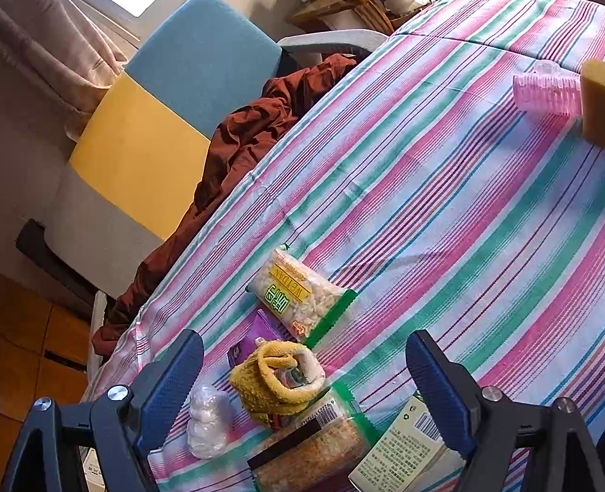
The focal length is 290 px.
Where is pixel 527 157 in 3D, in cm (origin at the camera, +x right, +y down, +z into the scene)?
(17.1, -6.8, 16.7)

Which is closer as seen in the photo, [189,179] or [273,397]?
[273,397]

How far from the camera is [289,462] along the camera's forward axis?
0.525 ft

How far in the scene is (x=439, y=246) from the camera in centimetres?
19.2

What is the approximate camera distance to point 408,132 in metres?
0.261

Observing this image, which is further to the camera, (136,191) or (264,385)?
(136,191)

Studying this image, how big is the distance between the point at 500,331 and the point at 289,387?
13.5 cm

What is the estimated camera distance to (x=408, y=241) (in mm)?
212

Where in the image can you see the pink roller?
[547, 93]

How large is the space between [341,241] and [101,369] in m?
0.647

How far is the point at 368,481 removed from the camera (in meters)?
0.115

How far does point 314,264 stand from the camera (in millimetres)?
265

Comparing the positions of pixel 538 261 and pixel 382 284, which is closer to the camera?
pixel 538 261

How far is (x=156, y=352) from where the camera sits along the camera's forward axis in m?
0.376

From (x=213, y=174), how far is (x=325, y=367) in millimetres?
461

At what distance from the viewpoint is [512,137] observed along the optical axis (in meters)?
0.181

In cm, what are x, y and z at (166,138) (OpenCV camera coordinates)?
(-42.7, -33.8, 80.5)

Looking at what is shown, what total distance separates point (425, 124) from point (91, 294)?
1.360 meters
